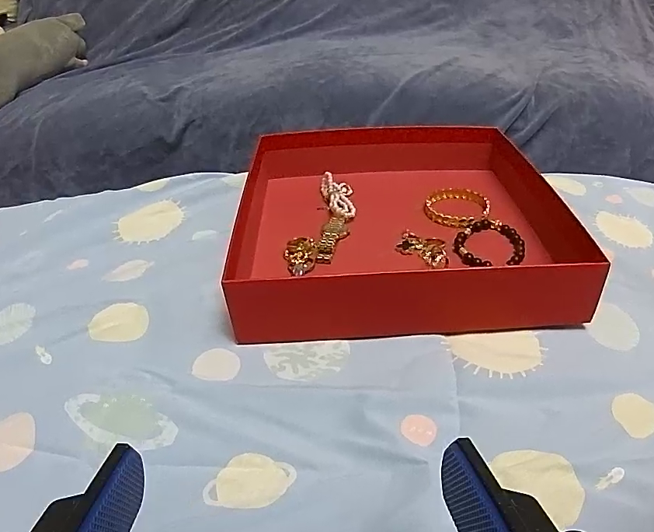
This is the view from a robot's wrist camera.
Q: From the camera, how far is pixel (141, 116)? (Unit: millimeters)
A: Approximately 868 mm.
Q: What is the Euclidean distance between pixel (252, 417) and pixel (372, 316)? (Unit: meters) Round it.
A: It comes to 0.09 m.
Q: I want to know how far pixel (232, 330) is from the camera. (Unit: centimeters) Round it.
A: I'd say 31 cm.
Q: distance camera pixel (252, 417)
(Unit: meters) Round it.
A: It's roughly 0.25 m from the lens.
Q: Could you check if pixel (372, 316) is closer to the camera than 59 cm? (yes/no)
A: Yes
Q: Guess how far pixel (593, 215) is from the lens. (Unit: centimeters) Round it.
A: Estimated at 42 cm.
